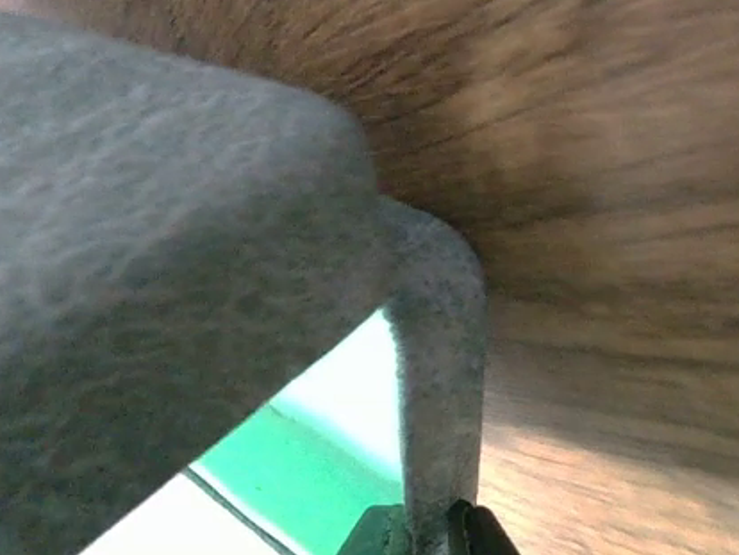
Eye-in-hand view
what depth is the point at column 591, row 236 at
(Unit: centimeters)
~6.3 centimeters.

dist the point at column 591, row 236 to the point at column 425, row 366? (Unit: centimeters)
~2.2 centimeters.

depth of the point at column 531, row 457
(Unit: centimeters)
~10.3 centimeters.

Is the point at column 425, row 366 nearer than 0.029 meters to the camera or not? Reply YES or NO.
NO.

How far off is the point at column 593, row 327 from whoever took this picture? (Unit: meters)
~0.071 meters.

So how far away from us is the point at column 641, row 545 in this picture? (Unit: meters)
~0.094 meters.

